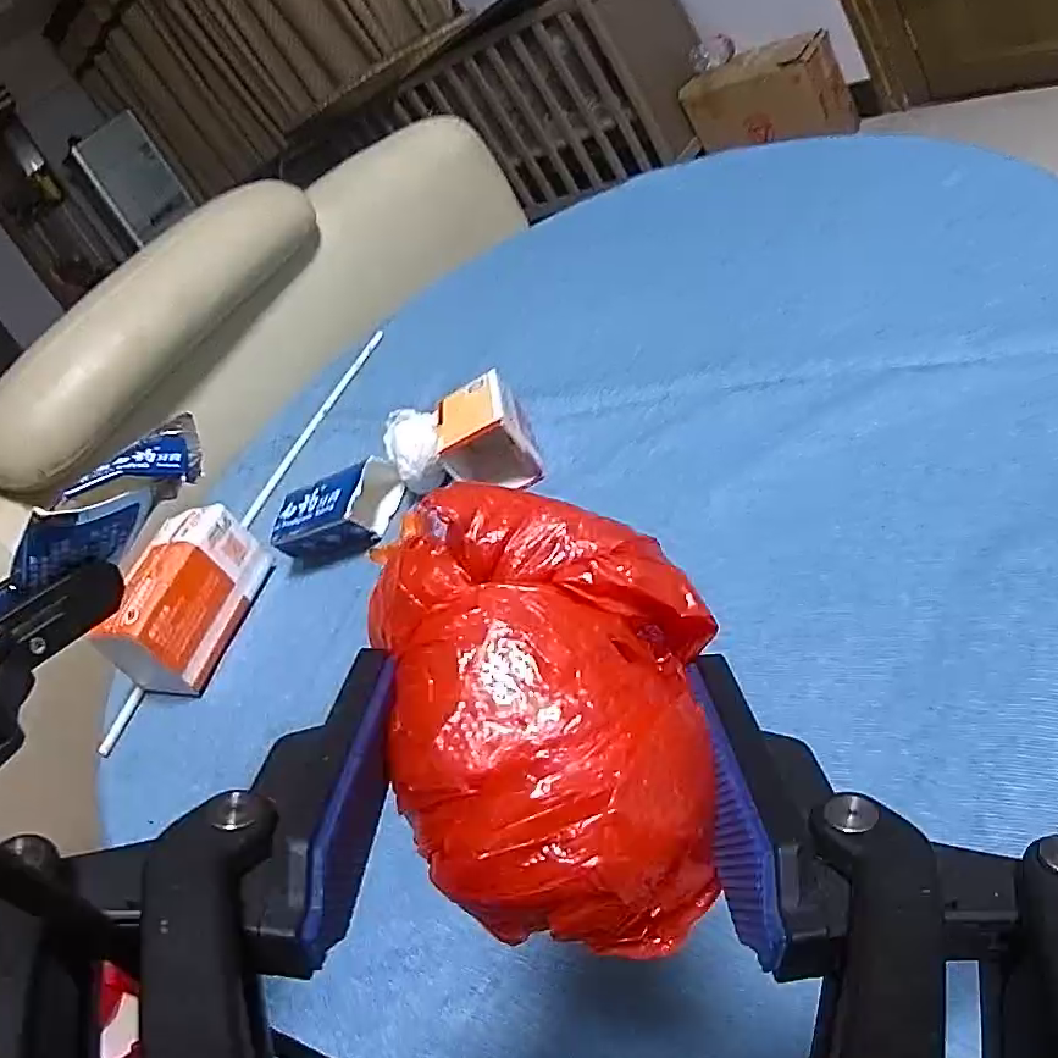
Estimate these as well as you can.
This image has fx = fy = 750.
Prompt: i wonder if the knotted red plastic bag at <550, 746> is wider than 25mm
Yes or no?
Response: yes

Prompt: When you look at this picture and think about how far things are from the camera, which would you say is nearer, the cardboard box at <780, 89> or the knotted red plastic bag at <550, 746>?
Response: The knotted red plastic bag, it seems.

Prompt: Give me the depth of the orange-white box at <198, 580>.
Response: Roughly 50cm from the viewpoint.

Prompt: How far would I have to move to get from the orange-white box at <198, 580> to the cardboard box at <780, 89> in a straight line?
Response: The distance is about 213cm.

